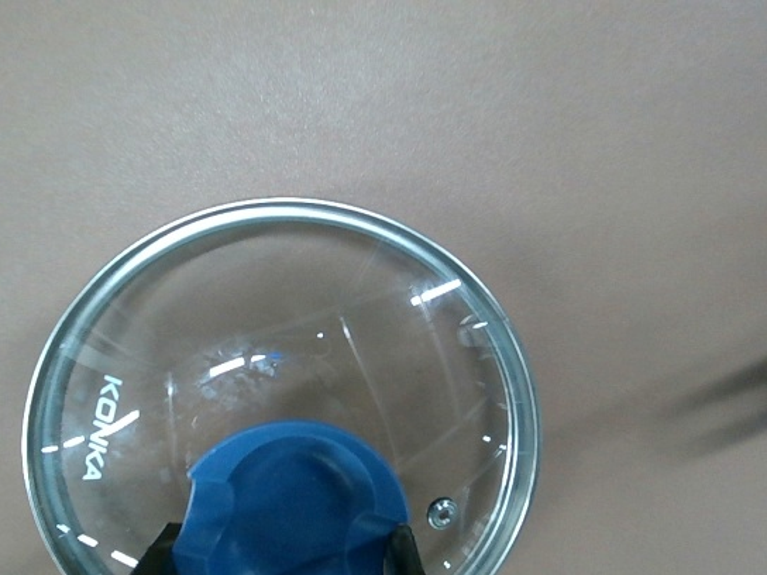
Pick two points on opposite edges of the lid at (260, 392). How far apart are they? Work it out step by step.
Actual size ≈ 16.3 cm
Edges: (32, 390), (534, 395)
Size in the image = sqrt((534 - 32)^2 + (395 - 390)^2) = 502 px
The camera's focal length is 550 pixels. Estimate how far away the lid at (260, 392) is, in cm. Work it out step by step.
Depth = focal length * actual size / size in the image = 550 * 16.3 / 502 = 17.9 cm
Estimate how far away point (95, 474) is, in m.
0.184
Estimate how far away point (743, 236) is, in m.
0.207
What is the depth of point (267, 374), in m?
0.186
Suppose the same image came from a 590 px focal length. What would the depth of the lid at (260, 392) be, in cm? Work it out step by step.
Depth = focal length * actual size / size in the image = 590 * 16.3 / 502 = 19.2 cm
